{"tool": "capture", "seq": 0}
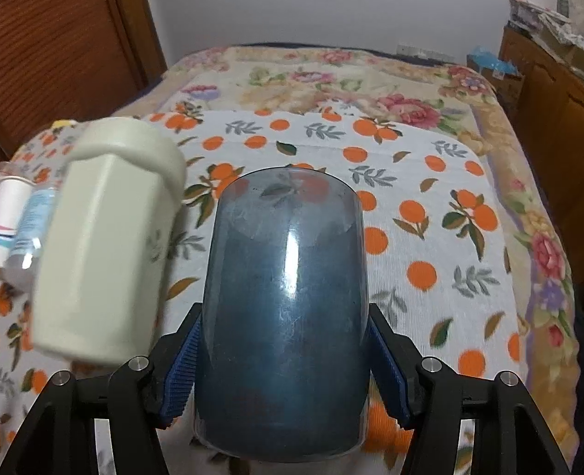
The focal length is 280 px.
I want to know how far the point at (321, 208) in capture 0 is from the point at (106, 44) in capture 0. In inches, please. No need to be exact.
Around 50 in
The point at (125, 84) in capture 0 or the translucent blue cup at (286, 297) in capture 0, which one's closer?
The translucent blue cup at (286, 297) in capture 0
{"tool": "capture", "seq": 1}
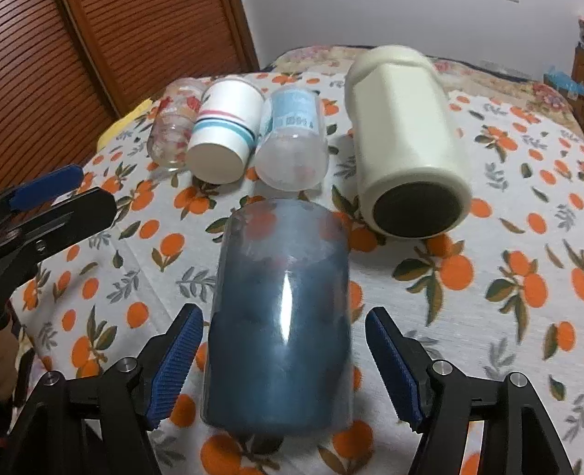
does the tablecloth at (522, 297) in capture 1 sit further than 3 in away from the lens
Yes
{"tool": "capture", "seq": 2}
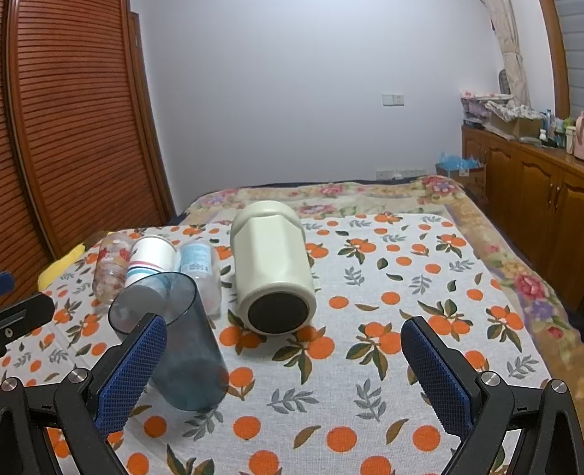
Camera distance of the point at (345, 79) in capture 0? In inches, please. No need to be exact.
Around 34 in
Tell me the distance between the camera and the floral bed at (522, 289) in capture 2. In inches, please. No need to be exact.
Around 23 in
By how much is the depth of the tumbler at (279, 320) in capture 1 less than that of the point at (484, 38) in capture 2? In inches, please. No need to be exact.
55 in
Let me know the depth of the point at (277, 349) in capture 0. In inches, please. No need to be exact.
Around 3 in
